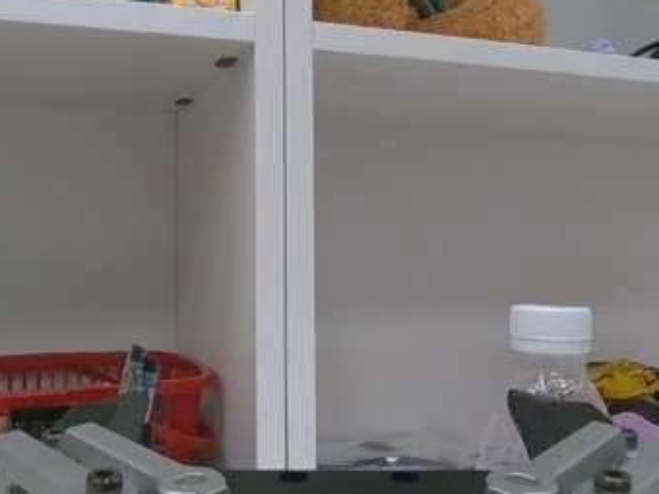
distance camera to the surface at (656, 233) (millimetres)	883
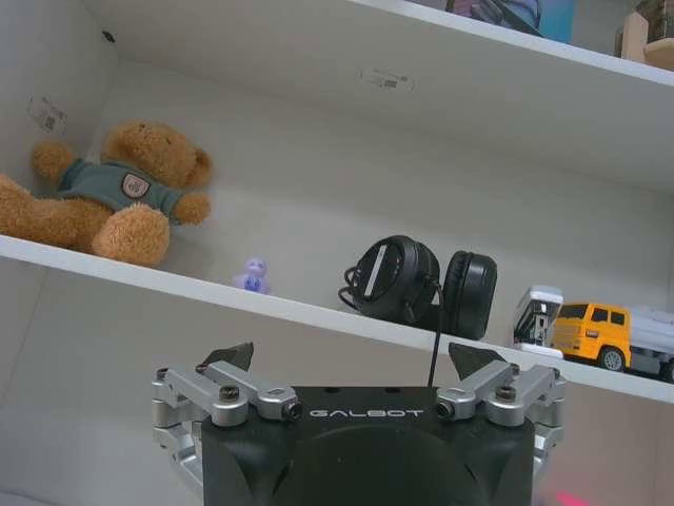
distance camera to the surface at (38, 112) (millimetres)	505
